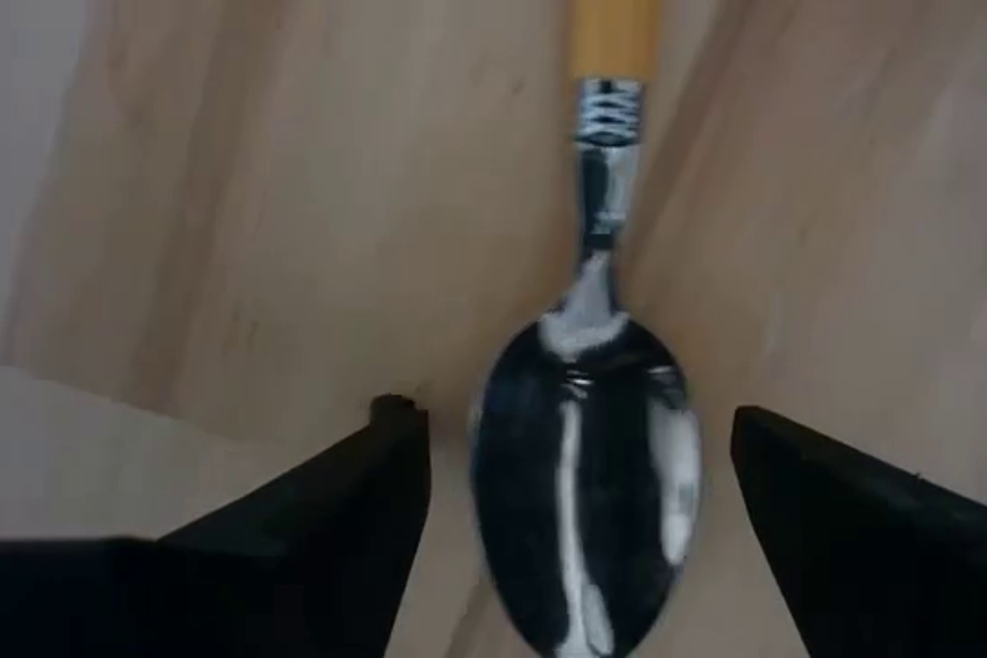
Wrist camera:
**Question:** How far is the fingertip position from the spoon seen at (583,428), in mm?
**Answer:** 6 mm.

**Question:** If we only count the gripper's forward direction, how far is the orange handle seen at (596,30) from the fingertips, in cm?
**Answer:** 1.0 cm.

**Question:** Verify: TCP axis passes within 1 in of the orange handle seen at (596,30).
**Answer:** No.

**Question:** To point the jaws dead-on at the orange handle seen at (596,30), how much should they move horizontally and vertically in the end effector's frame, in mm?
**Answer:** 1 mm left, 69 mm up.

